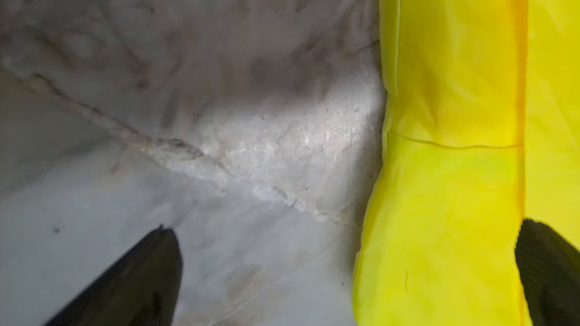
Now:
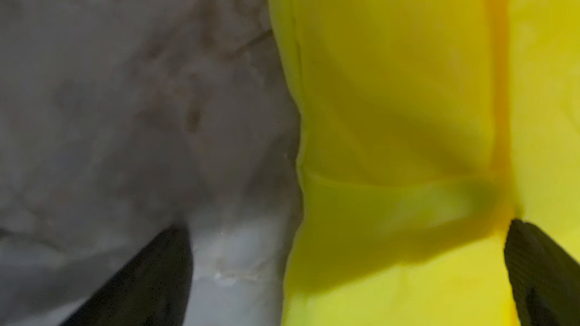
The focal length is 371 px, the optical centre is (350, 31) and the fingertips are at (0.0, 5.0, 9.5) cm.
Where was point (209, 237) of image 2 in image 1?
[316, 180]
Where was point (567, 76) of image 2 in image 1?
[561, 85]
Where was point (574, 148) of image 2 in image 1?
[565, 136]
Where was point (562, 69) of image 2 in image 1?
[558, 80]
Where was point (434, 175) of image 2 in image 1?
[475, 143]
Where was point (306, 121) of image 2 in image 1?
[396, 99]
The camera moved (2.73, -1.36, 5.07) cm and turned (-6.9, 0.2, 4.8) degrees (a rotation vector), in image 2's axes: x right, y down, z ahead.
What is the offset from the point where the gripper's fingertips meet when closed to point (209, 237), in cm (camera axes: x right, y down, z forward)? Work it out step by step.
Match in image 1: (316, 180)
Lens distortion: small
With the camera's turn undone = (316, 180) rotated by (6.9, -0.2, -4.8) degrees = (326, 133)
Shift in x = 326 - 209 = 117 px
Pixels from centre = 326 - 350 = -24 px
Depth = (focal length * move right - pixels from centre * move ahead) / shift = (371 * 2.73 - (-24) * 5.07) / 117 = (1012.83 - (-121.68)) / 117 = 1134.51 / 117 = 9.7 cm
Right of the camera ≈ -3.7 cm
Down from the camera ≈ 5.0 cm
From the fingertips = (right, down, depth) - fingertips = (-3.7, 5.0, 9.7) - (0.0, 5.0, 9.5) = (-3.7, 0.0, 0.2) cm
Between the fingers? maybe
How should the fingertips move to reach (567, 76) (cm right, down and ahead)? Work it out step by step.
Match in image 1: (561, 85)
Lens distortion: small
With the camera's turn undone = (561, 85) rotated by (6.9, -0.2, -4.8) degrees = (560, 22)
Shift in y = 22 - 76 = -54 px
Pixels from centre = 22 - 31 = -9 px
Depth = (focal length * move down - pixels from centre * move ahead) / shift = (371 * (-1.36) - (-9) * 5.07) / (-54) = (-504.56 - (-45.63)) / (-54) = -458.93 / (-54) = 8.5 cm
Right of the camera = (x - centre x) * depth / focal length = (567 - 350) * 8.5 / 371 = 5.0 cm
Down from the camera = (y - centre y) * depth / focal length = (76 - 31) * 8.5 / 371 = 1.0 cm
From the fingertips = (right, down, depth) - fingertips = (5.0, 1.0, 8.5) - (0.0, 5.0, 9.5) = (5.0, -4.0, -1.0) cm
Between the fingers? no
